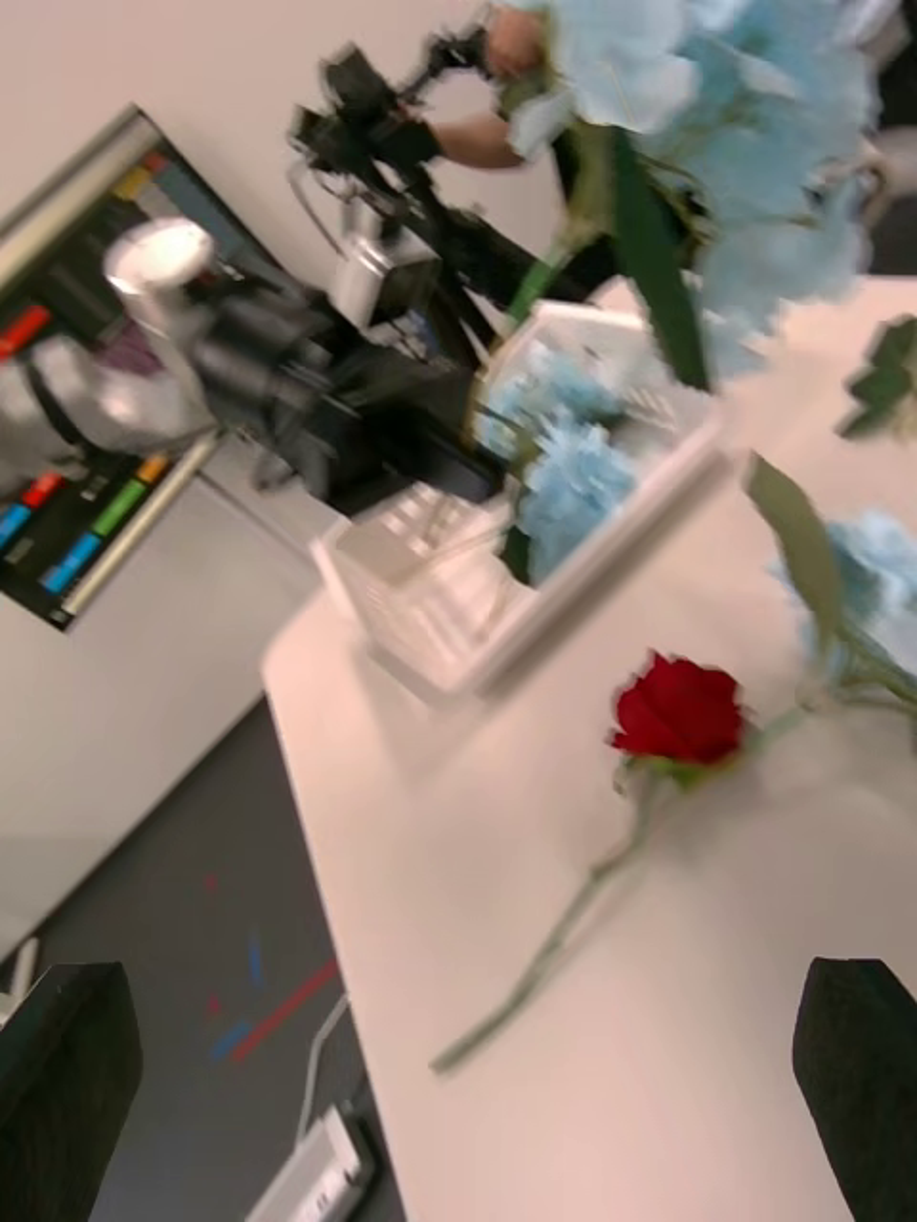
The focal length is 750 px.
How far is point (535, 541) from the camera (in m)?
0.670
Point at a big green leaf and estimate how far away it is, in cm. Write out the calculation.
Location: (803, 541)
Edges: (762, 458), (838, 625)
Size in pixels = sqrt((838 - 762)**2 + (625 - 458)**2) = 183 px
True size ~ 9.6 cm
Depth = focal length * true size / size in pixels = 750 * 9.6 / 183 = 39.3 cm
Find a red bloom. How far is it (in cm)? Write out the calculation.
Location: (682, 711)
Edges: (618, 699), (742, 724)
Size in pixels = sqrt((742 - 618)**2 + (724 - 699)**2) = 126 px
True size ~ 7.3 cm
Depth = focal length * true size / size in pixels = 750 * 7.3 / 126 = 43.5 cm
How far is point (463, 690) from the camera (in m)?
0.638
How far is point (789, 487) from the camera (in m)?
0.379
